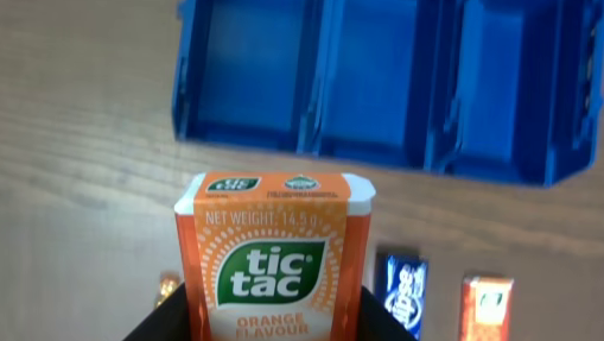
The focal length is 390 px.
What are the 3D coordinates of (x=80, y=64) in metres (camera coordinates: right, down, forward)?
(-0.187, -0.089, 0.306)

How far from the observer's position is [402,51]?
35.7 centimetres

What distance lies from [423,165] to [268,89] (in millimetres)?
141

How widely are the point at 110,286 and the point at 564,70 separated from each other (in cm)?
39.3

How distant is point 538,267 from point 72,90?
0.440 meters

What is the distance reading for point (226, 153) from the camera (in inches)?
12.78

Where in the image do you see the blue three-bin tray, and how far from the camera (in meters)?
(393, 58), 0.355 meters

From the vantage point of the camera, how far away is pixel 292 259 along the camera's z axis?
0.235ft

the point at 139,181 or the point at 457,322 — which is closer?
the point at 139,181

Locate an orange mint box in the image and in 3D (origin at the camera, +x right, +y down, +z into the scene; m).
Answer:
[277, 272], at (-0.005, 0.019, 0.072)

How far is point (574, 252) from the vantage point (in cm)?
37.9

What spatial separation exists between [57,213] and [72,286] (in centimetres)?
6.2

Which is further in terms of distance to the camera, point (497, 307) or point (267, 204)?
point (497, 307)

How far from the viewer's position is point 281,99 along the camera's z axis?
334mm

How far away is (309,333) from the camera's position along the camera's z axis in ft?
0.254

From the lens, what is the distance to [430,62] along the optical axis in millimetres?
322

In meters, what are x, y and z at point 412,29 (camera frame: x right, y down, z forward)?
(0.099, -0.129, 0.359)

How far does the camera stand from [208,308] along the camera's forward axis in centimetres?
7.4

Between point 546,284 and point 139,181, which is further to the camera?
point 546,284
